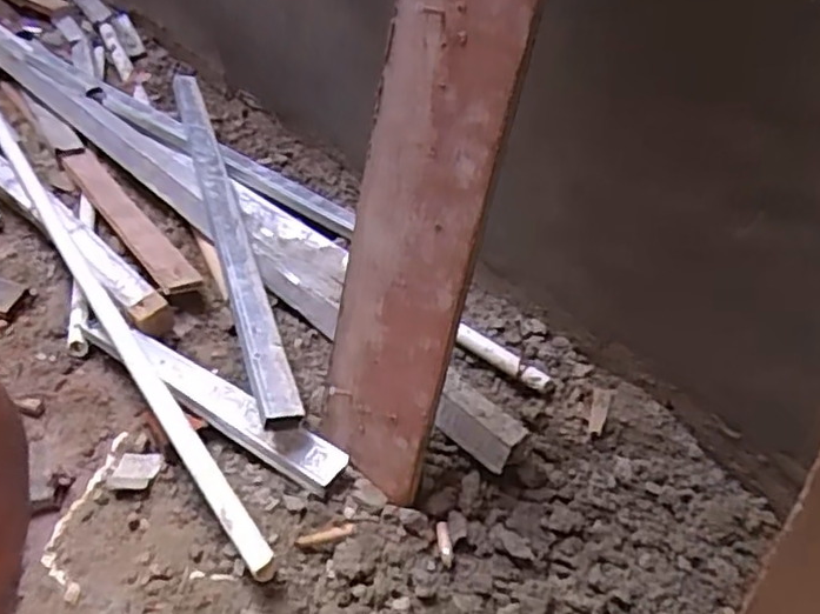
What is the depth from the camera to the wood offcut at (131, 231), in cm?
81.2
